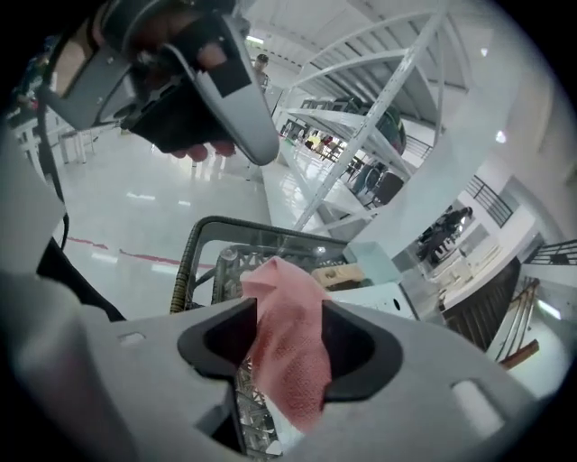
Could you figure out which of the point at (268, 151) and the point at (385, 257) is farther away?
It's the point at (385, 257).
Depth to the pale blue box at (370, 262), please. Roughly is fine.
The pale blue box at (370, 262) sits about 406 millimeters away.
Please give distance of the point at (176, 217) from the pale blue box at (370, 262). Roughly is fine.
Just about 1310 millimeters.
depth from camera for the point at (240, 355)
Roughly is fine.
Estimated at 74 millimeters.
